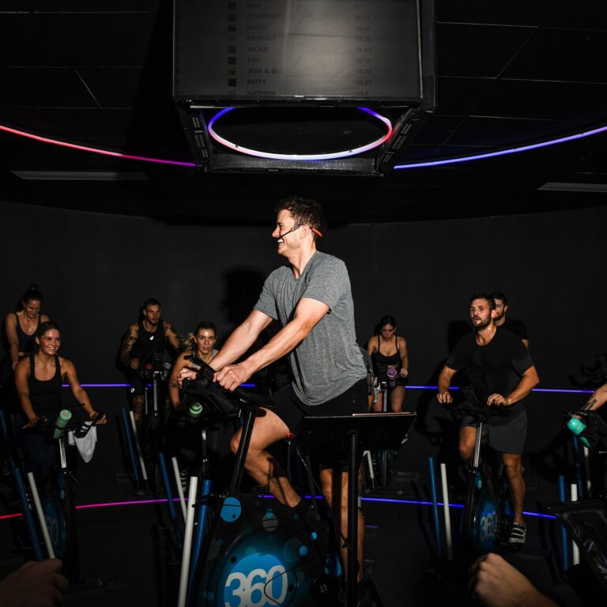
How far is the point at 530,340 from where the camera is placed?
278 inches

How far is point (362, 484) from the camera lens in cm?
402

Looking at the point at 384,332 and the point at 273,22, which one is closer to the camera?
the point at 273,22

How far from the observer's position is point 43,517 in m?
3.38

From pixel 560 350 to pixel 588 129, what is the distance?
3090 millimetres

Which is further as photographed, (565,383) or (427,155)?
(565,383)

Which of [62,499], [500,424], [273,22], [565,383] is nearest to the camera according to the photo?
[273,22]

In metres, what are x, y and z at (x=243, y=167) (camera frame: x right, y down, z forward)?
(-0.33, -0.75, 3.28)

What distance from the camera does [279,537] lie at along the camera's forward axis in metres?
2.40

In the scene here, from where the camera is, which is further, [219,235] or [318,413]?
[219,235]

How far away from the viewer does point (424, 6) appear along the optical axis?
2414 millimetres

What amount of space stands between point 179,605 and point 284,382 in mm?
3158

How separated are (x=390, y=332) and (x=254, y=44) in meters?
4.75

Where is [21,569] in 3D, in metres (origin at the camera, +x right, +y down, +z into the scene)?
(-0.38, 0.36, 0.80)

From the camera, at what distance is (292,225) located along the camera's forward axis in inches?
108

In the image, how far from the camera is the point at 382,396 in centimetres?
658

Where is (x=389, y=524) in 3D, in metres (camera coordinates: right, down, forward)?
(0.69, 1.78, 4.78)

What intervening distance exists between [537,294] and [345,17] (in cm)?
542

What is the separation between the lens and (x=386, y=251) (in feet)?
26.0

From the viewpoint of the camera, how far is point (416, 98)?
2.43 meters

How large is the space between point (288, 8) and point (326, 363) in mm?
1500

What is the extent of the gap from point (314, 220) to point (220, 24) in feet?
3.00

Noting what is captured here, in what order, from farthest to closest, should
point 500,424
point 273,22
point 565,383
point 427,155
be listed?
point 565,383 > point 427,155 > point 500,424 > point 273,22
